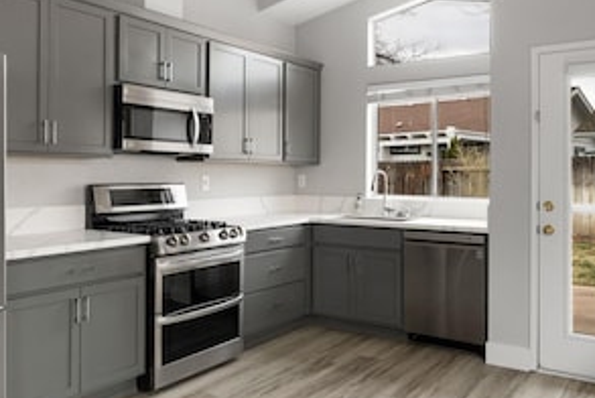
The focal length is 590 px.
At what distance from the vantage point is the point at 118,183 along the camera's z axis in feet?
13.0

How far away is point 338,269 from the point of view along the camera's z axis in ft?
15.2

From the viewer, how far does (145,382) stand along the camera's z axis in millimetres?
3471

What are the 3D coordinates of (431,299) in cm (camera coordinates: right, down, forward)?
(96, 71, 415)

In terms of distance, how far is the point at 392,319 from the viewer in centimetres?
436

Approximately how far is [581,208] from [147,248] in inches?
101

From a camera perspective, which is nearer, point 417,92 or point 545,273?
point 545,273

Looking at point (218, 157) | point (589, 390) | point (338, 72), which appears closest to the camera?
point (589, 390)

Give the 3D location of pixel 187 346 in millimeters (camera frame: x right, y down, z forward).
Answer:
(-638, 873, 3617)

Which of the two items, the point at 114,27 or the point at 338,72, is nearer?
the point at 114,27

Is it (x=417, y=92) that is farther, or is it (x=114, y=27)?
(x=417, y=92)

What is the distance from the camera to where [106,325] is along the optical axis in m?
3.21

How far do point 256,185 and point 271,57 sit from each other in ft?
3.63

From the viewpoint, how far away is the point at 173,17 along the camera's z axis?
394cm

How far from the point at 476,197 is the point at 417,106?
961 mm

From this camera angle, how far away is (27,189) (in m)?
3.47

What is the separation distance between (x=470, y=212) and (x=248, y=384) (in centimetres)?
223

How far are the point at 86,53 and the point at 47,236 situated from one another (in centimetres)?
105

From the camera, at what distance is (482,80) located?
15.0ft

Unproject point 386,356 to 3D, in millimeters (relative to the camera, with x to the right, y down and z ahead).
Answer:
(630, 1079, 4069)

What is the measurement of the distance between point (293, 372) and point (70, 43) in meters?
2.35

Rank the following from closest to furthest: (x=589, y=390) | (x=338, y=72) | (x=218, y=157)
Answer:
(x=589, y=390)
(x=218, y=157)
(x=338, y=72)

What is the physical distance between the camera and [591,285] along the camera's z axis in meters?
3.47
